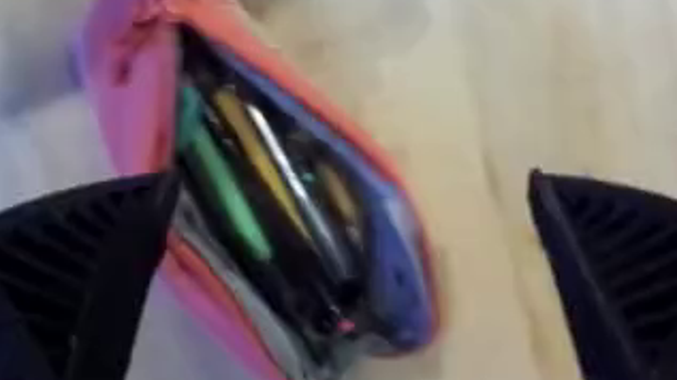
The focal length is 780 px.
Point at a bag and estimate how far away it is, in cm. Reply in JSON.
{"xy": [297, 267], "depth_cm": 37.2}
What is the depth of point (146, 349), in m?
0.387
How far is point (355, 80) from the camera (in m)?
0.423
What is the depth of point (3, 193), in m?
0.378
